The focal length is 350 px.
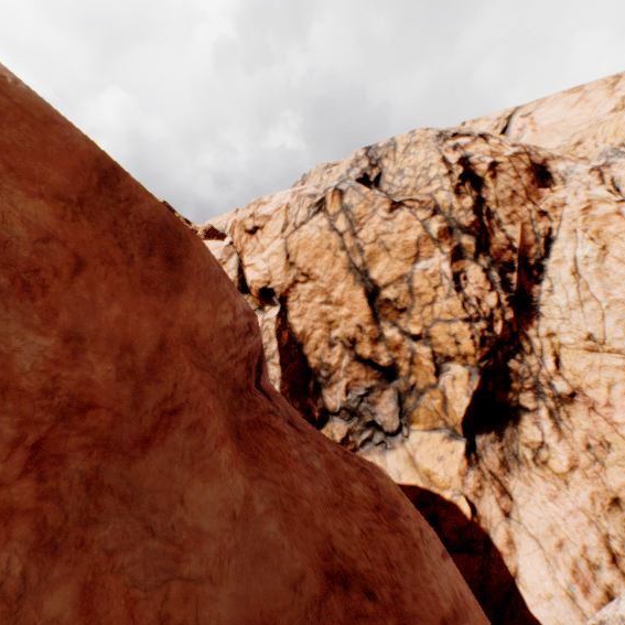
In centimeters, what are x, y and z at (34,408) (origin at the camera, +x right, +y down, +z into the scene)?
(-114, 39, 140)

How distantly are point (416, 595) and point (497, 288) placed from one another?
58.8 ft

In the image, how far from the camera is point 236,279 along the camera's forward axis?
27226mm

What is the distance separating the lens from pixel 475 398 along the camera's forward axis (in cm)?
1719

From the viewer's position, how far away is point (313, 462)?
3598mm

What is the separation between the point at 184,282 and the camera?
8.56 feet

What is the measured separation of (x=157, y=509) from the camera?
1814 millimetres

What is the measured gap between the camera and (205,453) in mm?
2231

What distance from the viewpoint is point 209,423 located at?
7.70 ft

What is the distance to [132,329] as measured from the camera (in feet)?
6.83

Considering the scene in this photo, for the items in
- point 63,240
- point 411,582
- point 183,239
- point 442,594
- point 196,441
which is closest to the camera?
point 63,240

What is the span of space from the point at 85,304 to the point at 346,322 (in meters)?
18.8

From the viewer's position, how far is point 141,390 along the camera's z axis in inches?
81.6

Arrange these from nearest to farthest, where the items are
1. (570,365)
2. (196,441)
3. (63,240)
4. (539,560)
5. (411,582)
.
(63,240), (196,441), (411,582), (539,560), (570,365)

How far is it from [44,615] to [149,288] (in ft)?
5.43

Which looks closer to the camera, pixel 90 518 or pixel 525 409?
pixel 90 518

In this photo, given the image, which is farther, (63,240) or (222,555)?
(222,555)

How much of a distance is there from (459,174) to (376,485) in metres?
19.4

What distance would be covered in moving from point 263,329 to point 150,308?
19.1 meters

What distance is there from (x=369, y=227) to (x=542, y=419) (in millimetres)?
12675

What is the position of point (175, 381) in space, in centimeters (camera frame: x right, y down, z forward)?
(-90, 45, 227)

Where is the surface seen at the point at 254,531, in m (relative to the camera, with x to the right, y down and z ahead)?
(-0.37, 1.37, 2.19)
